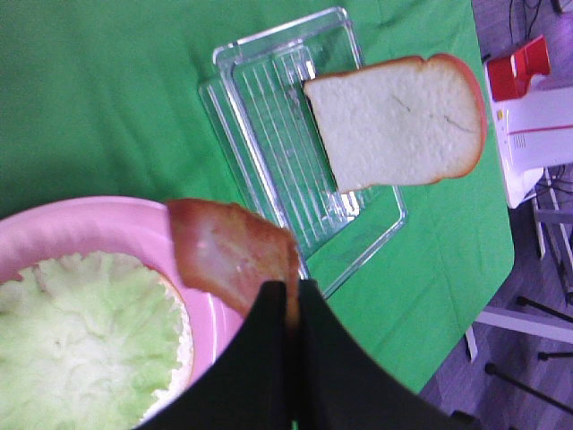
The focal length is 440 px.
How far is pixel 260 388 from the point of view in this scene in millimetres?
70

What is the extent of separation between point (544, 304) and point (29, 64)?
3.031m

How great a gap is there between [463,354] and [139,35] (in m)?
1.912

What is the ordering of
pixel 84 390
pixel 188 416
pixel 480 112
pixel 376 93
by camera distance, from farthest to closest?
pixel 376 93
pixel 480 112
pixel 84 390
pixel 188 416

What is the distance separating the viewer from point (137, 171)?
28.7 cm

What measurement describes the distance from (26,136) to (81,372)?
13.1cm

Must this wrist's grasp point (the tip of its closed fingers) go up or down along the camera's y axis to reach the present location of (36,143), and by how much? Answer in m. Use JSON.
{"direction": "up", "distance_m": 0.061}

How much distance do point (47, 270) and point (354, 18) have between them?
35.0cm

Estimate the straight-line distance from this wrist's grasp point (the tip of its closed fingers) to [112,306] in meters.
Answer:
0.162

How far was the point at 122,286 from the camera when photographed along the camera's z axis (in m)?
0.253

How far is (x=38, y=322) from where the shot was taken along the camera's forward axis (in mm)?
225

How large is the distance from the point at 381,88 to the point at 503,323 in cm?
179.5

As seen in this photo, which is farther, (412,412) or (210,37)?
(210,37)

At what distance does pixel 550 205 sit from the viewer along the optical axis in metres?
2.651

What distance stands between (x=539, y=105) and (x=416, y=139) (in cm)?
172.0

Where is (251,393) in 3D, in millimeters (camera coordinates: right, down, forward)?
(-5, 31, 69)

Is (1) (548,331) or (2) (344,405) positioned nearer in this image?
(2) (344,405)

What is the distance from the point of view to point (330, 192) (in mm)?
407

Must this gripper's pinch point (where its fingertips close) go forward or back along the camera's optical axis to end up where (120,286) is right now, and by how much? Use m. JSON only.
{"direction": "forward", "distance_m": 0.132}

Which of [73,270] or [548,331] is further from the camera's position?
[548,331]

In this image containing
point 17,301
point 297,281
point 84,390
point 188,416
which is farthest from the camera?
point 84,390

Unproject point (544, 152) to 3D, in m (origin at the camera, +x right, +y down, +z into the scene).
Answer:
(1.039, -0.170, 1.782)

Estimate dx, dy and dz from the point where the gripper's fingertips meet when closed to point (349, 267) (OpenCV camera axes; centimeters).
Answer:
(5.3, 2.7, 23.7)

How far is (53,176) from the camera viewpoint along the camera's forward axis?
25.5 centimetres

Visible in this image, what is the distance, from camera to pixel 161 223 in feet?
0.897

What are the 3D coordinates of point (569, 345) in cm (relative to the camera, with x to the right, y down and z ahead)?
(174.9, 92.1, 273.3)

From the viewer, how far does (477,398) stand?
191.8cm
